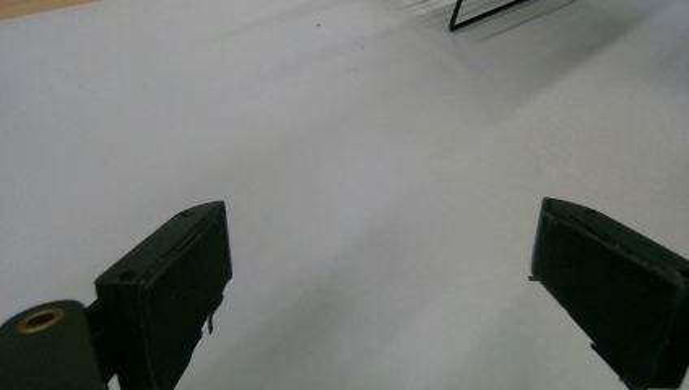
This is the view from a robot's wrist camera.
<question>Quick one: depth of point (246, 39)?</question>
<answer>The distance between the lens and point (246, 39) is 260 millimeters.</answer>
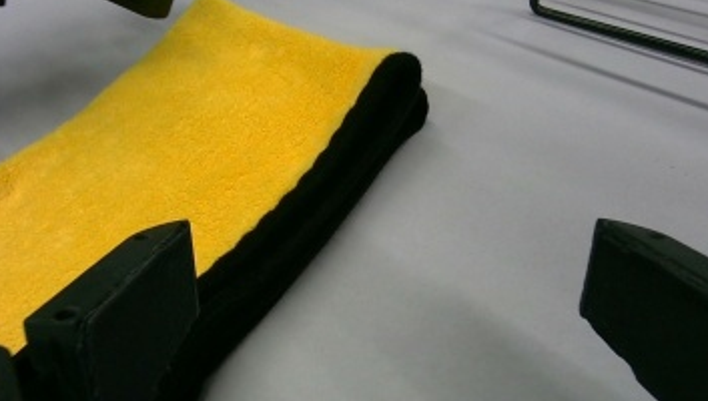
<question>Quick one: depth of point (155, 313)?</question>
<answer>The distance between the lens and point (155, 313) is 74 millimeters.</answer>
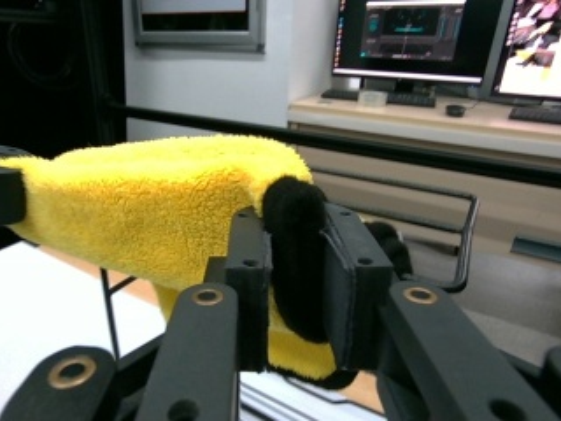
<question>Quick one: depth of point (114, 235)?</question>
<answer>The distance between the lens and point (114, 235) is 129 millimeters.</answer>
